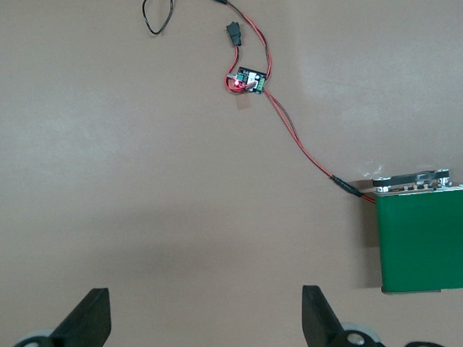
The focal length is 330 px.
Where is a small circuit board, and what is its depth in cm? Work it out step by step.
Location: (247, 76)
Endpoints: (236, 76), (263, 84)
Span in pixels = sqrt((263 - 236)^2 + (84 - 76)^2) = 28 px
Actual span ≈ 4.9 cm
Distance = focal length * actual span / span in pixels = 330 * 4.9 / 28 = 57.8 cm
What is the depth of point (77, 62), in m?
0.598
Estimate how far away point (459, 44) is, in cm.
52.3
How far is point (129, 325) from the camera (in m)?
0.624
